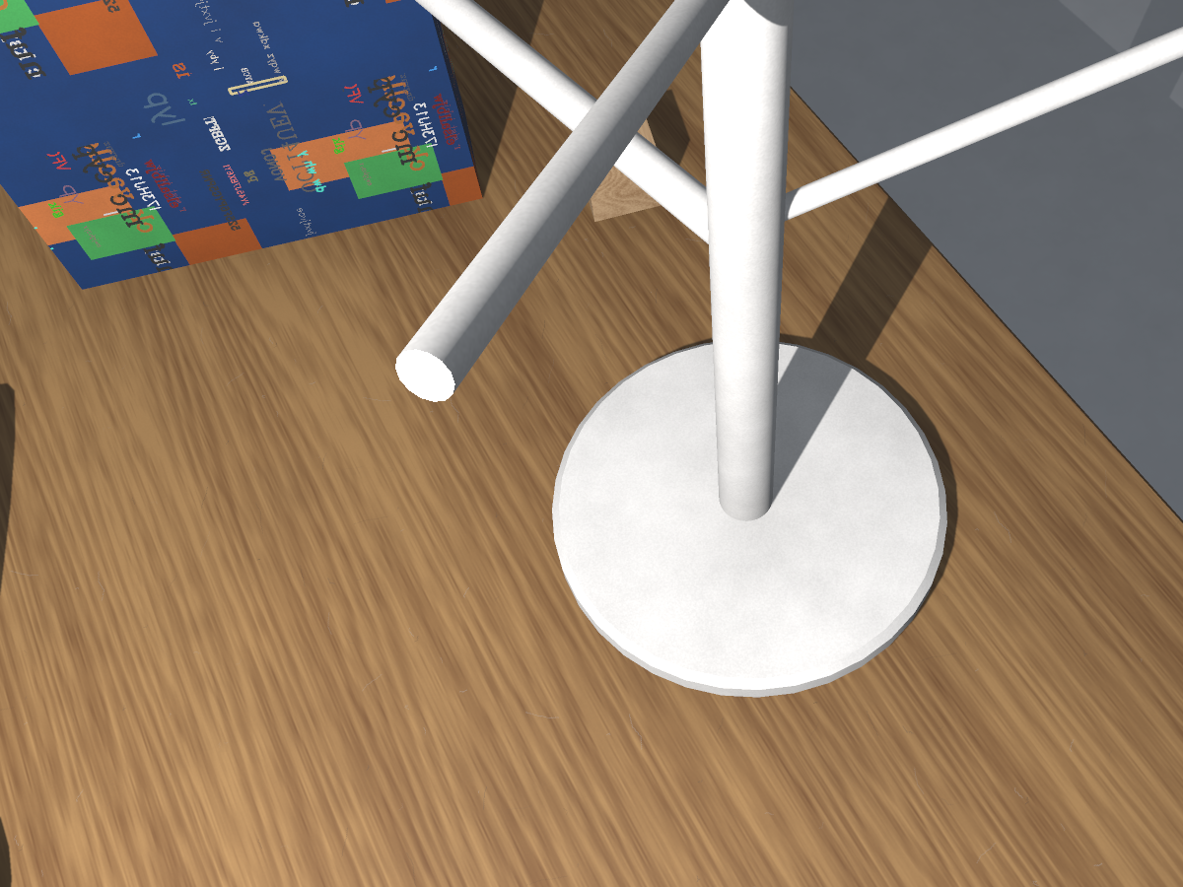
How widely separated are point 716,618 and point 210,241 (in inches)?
11.35

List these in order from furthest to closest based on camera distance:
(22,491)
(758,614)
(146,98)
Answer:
1. (22,491)
2. (146,98)
3. (758,614)

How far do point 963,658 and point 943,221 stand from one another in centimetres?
126.0

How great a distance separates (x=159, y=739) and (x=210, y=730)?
1.9 cm

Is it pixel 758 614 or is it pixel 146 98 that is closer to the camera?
pixel 758 614

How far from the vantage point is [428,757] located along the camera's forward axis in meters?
0.43

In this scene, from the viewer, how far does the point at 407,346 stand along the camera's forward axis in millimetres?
148

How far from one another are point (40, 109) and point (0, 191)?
0.15m

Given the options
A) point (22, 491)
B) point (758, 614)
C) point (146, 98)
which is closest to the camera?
point (758, 614)

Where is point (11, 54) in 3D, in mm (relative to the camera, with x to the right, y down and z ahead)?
(-212, -142, 447)

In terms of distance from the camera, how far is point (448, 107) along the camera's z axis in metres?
0.51

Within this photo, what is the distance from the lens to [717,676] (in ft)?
1.39

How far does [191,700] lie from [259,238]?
213mm

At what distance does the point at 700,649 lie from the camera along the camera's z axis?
16.84 inches

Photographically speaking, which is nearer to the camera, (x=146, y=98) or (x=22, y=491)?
(x=146, y=98)

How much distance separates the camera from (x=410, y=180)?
1.776 ft

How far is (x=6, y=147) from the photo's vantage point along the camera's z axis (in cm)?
48.2

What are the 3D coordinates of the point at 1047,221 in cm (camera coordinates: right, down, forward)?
(58.7, -28.6, 157.2)

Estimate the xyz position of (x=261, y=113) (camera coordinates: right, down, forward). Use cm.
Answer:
(-13.3, -13.3, 49.3)

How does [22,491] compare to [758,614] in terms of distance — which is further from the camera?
[22,491]

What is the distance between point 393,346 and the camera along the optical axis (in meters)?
0.53

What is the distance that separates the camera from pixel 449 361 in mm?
147

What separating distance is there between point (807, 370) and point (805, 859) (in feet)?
0.60
